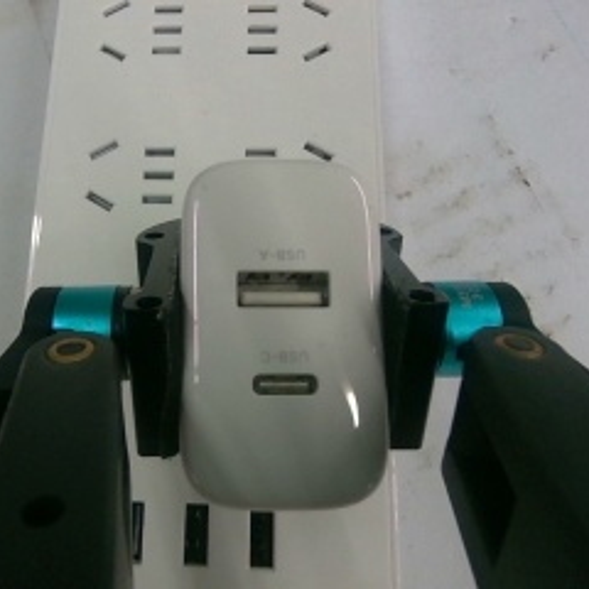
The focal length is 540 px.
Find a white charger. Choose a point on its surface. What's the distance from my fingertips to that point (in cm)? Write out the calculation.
Where the fingertips would meet: pixel (262, 324), depth ≈ 11.2 cm
White charger: pixel (283, 396), depth ≈ 9.0 cm
Ahead = object depth - fingertip depth = 9.0 - 11.2 = -2.2 cm
Right of the fingertips ≈ 0.2 cm
Down from the fingertips ≈ 1.1 cm
Straight-line distance = √(ahead² + right² + down²) = √((-2.2)² + 0.2² + 1.1²) = 2.5 cm
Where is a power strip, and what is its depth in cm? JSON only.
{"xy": [200, 82], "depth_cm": 13.8}
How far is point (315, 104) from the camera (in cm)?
13.5
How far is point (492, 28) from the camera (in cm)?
17.2
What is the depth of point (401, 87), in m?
0.168
